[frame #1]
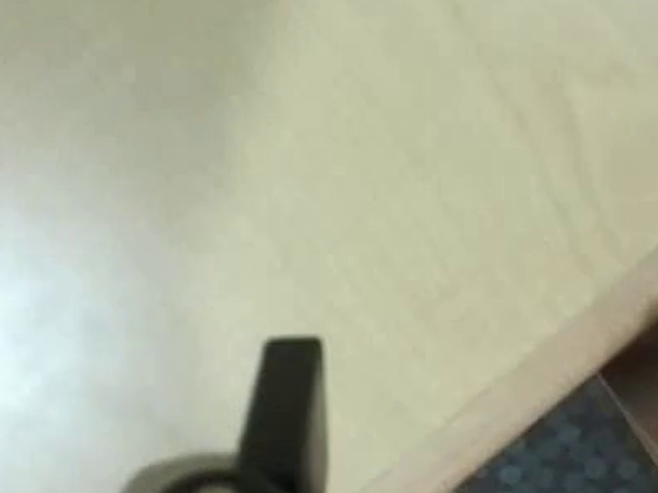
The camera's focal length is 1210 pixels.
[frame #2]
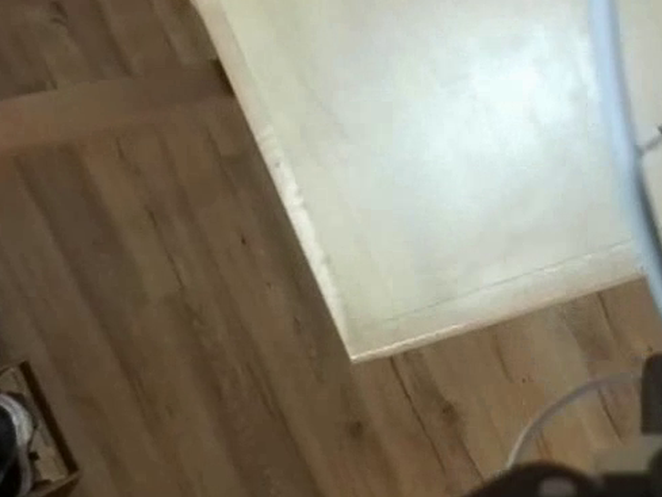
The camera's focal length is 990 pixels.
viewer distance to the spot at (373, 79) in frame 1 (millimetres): 407
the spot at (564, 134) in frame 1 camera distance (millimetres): 407
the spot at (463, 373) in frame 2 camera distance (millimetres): 1512
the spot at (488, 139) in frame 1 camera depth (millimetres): 409
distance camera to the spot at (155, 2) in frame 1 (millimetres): 405
